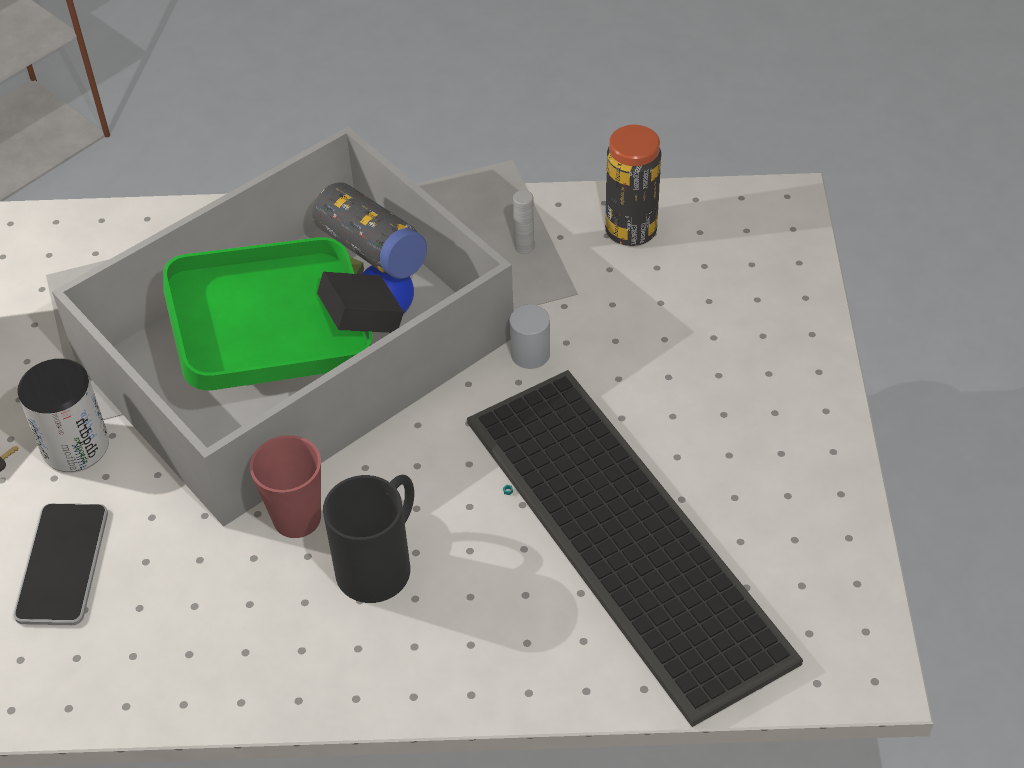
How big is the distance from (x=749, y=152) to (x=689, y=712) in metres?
1.823

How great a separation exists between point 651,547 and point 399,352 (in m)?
0.338

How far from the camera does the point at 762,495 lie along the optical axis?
70.56 inches

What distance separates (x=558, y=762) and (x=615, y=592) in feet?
2.691

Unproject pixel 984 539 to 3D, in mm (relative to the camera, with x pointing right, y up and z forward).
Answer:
(744, -245, 2673)

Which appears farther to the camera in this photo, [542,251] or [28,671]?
[542,251]

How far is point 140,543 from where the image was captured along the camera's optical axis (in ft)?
5.820

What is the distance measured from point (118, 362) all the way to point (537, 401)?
450 millimetres

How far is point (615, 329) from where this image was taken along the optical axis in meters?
1.946

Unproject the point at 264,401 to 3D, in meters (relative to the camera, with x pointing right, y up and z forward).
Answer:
(-0.275, -0.019, 1.886)

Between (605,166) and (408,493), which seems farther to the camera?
(605,166)

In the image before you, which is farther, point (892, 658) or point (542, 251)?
point (542, 251)

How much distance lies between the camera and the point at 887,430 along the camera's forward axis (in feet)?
9.236

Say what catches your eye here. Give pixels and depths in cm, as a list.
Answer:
- tray (257,313): 184.6 cm
- mug (376,555): 165.7 cm

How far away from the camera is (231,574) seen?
174.6 centimetres

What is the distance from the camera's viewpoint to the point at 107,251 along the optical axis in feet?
6.715

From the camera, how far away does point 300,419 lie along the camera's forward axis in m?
1.760

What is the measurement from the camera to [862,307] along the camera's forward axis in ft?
9.811
